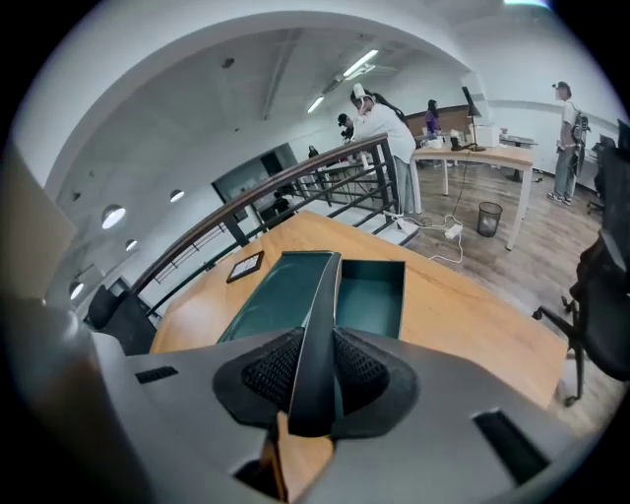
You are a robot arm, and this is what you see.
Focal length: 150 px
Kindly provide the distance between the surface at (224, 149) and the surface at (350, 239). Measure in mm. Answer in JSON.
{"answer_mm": 6596}
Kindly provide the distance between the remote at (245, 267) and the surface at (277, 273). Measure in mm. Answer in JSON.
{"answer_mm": 315}
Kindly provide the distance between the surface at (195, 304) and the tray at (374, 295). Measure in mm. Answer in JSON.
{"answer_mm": 711}
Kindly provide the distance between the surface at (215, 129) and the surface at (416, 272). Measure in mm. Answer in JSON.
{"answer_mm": 6817}
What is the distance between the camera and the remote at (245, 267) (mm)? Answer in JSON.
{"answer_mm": 564}
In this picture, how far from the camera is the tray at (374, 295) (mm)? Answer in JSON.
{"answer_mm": 261}
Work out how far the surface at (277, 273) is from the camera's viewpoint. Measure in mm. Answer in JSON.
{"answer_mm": 322}
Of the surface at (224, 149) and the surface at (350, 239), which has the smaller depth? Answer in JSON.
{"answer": "surface at (350, 239)"}
